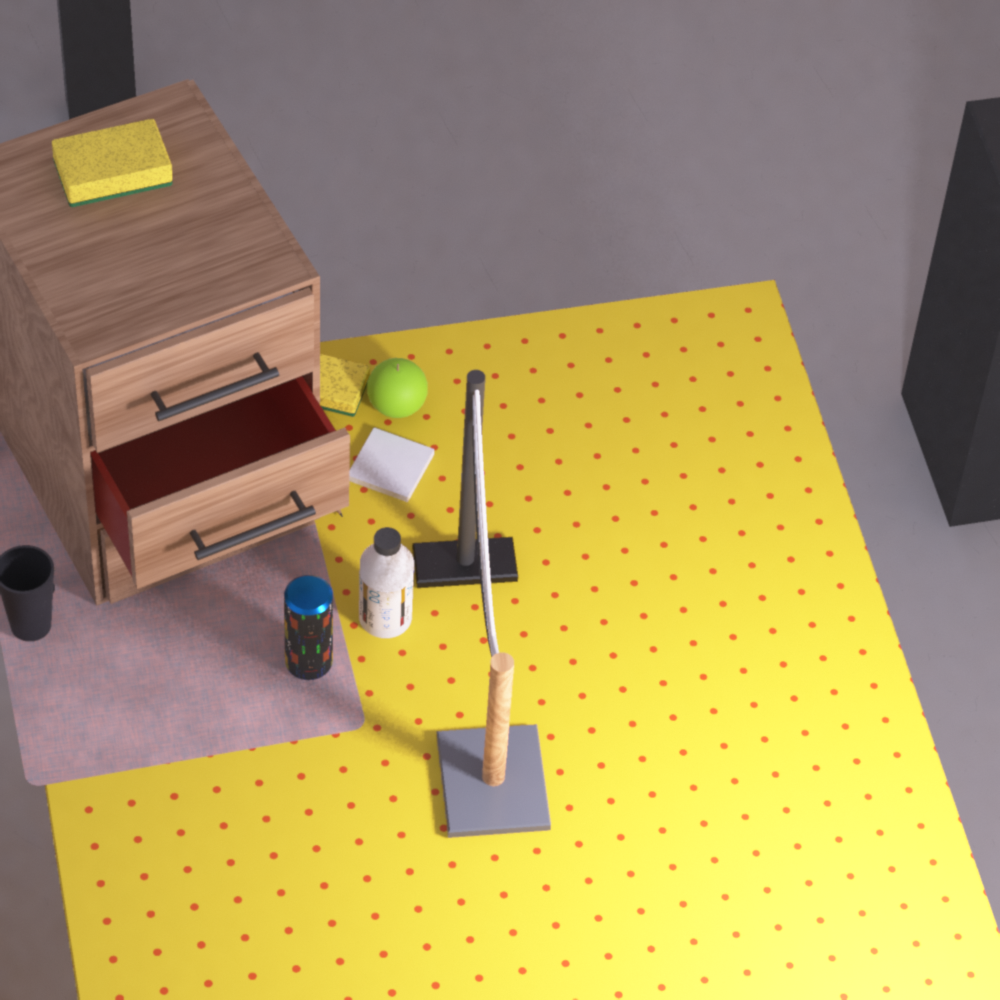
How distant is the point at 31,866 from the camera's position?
180.02 inches

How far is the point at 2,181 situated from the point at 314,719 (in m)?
0.673

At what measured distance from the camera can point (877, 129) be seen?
5.477m

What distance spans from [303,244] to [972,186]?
1159 millimetres

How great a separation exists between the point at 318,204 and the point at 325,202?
12mm

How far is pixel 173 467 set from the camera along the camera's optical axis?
3.647m

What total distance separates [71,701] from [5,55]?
6.944 feet

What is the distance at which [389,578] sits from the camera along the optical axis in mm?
3621

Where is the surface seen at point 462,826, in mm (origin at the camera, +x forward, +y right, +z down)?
(3546, -40, 349)

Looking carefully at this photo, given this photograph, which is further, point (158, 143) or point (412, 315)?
point (412, 315)

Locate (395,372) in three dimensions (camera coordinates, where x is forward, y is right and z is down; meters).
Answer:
(3.851, -0.121, -0.148)

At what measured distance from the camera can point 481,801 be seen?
3566 mm

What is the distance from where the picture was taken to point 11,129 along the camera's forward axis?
539.4cm

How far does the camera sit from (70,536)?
12.159ft

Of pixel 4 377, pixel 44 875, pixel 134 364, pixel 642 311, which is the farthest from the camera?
pixel 44 875

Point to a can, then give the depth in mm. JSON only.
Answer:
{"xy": [308, 627], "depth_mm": 3580}

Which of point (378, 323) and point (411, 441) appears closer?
point (411, 441)

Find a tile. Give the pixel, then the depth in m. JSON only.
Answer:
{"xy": [390, 464], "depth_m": 3.840}

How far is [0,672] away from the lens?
4.761 m
